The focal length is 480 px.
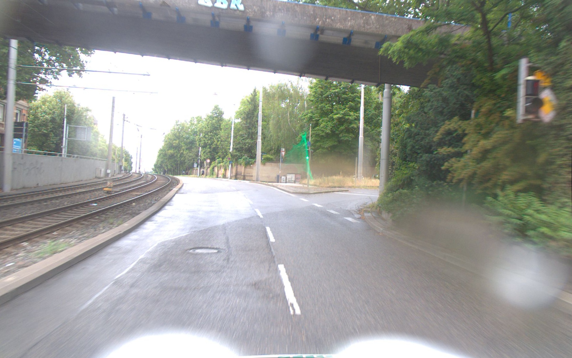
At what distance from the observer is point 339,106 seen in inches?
2383

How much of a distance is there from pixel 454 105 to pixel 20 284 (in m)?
9.84

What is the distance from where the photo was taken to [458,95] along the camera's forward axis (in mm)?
12903

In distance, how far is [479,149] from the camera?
8428mm

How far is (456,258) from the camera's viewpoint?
8767 mm

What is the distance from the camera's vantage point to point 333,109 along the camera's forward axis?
6244cm

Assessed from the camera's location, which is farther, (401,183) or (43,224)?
(401,183)

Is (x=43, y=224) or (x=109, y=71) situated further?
(x=109, y=71)

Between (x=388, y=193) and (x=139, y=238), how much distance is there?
38.1 ft

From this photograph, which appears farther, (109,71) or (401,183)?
(109,71)

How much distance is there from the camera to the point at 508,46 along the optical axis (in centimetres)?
919

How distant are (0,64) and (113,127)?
640 inches

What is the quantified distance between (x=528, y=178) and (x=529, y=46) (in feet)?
7.73

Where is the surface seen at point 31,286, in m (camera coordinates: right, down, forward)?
(-3.38, 1.36, 6.27)

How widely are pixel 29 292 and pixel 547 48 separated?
8.61 m

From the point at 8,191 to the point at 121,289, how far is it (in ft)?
65.3

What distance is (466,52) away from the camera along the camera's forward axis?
32.6 ft

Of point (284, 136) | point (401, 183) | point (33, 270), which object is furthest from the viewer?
point (284, 136)

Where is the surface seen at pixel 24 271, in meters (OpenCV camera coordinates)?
(-3.85, 1.31, 6.95)

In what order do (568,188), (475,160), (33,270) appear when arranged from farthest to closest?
1. (475,160)
2. (568,188)
3. (33,270)

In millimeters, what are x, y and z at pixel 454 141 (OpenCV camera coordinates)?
(4015, -815, 11776)

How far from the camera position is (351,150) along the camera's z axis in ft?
198

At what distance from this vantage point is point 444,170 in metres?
12.8
